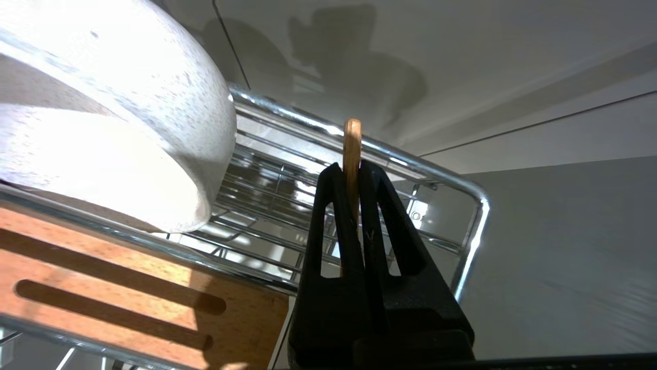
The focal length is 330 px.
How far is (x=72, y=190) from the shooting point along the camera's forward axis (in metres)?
0.19

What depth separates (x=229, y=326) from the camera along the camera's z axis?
0.546ft

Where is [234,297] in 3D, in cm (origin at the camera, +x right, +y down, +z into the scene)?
(-4.7, 5.4, 16.7)

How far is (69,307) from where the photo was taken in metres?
0.16

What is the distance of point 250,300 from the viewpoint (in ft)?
0.55

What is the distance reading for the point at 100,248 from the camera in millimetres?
164

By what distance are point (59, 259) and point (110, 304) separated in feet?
0.11

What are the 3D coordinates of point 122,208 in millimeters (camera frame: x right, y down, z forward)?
(-120, 12, 195)

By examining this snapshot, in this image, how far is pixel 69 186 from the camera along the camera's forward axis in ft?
0.63

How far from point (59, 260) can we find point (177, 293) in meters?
0.06

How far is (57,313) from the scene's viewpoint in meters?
0.16

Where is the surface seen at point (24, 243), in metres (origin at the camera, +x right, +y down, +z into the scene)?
(-0.148, 0.027, 0.162)

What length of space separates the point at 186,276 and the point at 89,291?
4.7 centimetres

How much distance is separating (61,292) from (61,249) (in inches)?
0.84

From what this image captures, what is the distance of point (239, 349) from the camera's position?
167mm

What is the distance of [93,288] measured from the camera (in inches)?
6.42

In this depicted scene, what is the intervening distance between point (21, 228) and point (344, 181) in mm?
163

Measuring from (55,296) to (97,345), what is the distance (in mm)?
32
